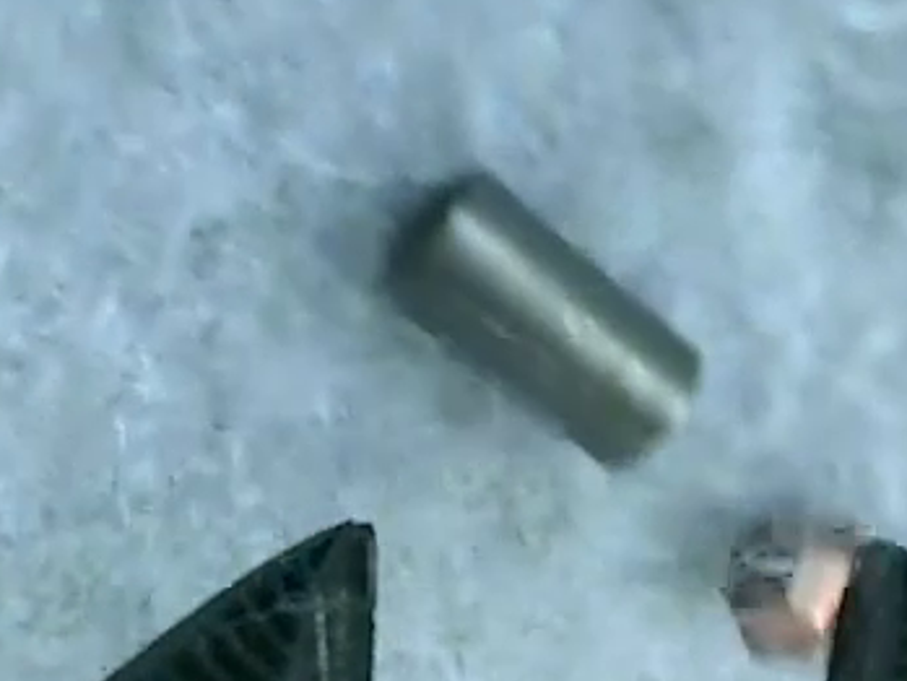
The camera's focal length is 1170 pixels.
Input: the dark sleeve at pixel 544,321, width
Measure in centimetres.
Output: 1.7 cm.
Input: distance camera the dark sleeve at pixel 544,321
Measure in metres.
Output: 0.127 m.
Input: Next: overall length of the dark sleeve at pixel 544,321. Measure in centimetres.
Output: 4.0 cm.
